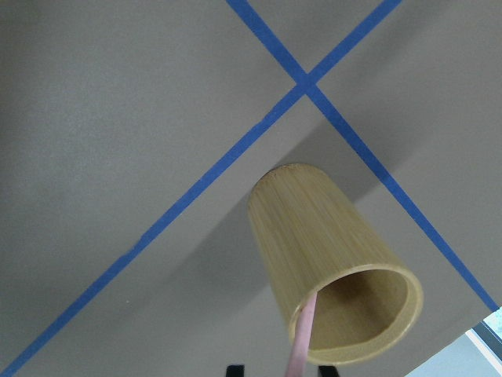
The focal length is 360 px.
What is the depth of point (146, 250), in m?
0.305
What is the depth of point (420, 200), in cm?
33.8
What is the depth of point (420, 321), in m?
0.425
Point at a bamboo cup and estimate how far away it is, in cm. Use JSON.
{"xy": [321, 251], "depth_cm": 20.1}
